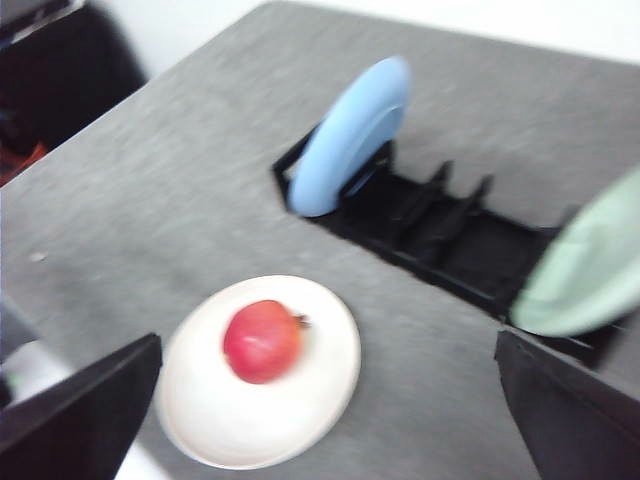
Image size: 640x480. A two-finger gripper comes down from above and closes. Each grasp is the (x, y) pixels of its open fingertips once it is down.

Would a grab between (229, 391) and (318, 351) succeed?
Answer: No

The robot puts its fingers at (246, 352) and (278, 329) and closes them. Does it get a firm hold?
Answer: No

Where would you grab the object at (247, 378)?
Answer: [[223, 369], [301, 315]]

